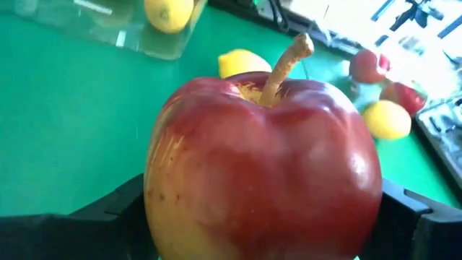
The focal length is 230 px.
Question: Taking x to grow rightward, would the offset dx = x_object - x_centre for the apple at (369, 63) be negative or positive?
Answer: positive

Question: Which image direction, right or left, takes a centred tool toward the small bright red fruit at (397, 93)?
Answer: right

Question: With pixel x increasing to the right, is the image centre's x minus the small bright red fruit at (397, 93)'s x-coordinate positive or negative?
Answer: negative

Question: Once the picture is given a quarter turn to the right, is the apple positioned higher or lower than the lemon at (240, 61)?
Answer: lower

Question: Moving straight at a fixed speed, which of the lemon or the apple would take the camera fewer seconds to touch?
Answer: the lemon

